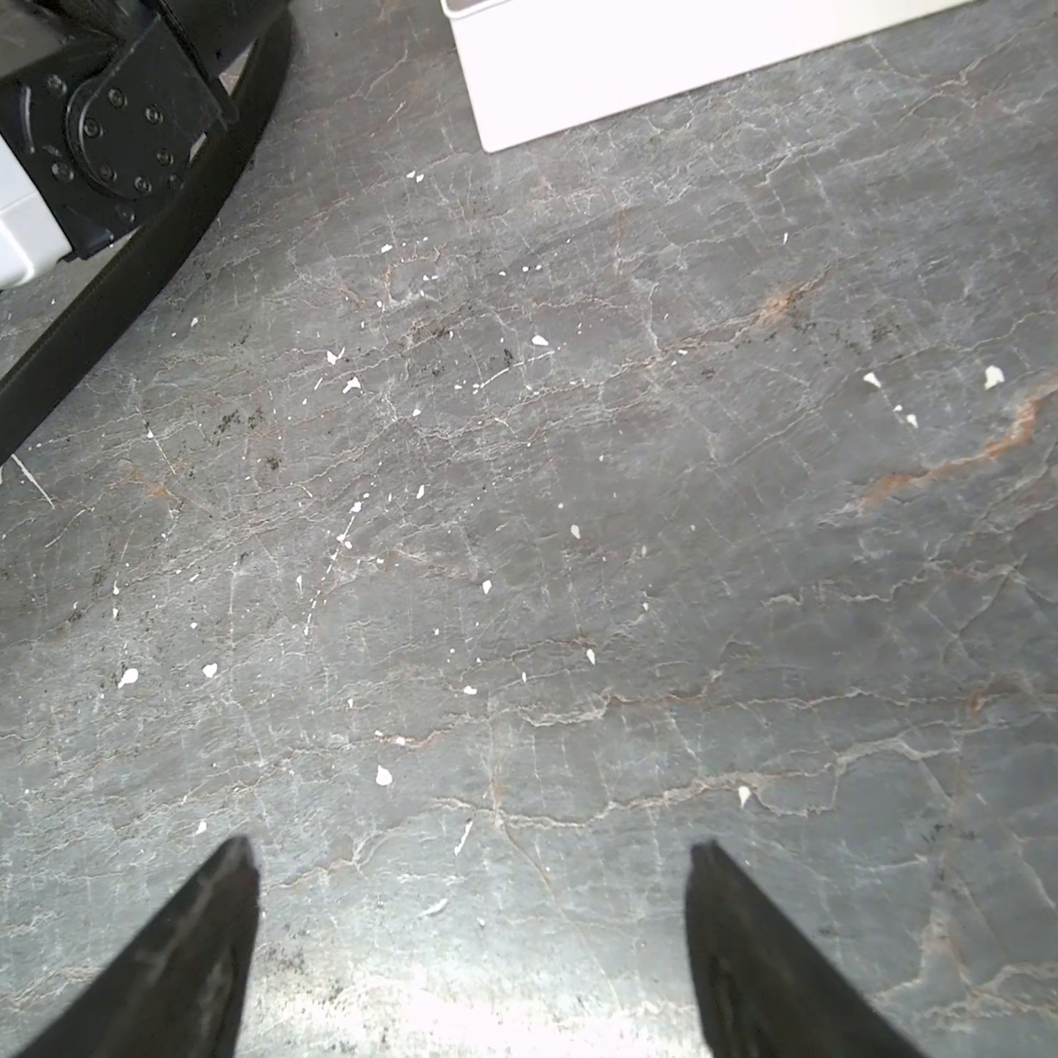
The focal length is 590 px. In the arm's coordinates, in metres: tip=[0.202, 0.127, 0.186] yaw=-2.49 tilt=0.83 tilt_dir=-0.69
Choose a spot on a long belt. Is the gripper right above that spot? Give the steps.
Long belt: at (76, 317)
Going straight down, the gripper lands at: (583, 798)
Gap right in the picture ≈ -0.305 m
Gap up in the picture ≈ 0.260 m
Picture right, in the arm's axes = (cos(yaw), sin(yaw)) = (cos(-2.49), sin(-2.49)) = (-0.795, -0.606)
Picture up, in the arm's axes = (-sin(yaw), cos(yaw)) = (0.606, -0.795)
Move = gap right × picture right + gap up × picture up = -0.305 × (-0.795, -0.606) + 0.260 × (0.606, -0.795) = (0.400, -0.022) m
New position = tip + move = (0.202, 0.127) + (0.400, -0.022) = (0.602, 0.105) m
Distance to move = √(0.400² + (-0.022)²) = 0.401 m
Lined up (within 0.02 m)? 0.401 ≥ 0.02, so no
